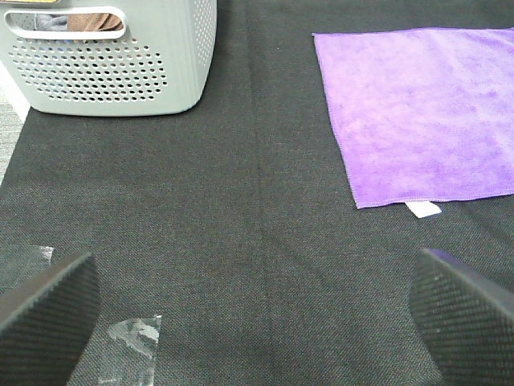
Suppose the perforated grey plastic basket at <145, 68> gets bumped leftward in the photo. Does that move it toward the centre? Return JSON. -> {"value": "no"}
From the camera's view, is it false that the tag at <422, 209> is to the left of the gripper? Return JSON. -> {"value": "yes"}
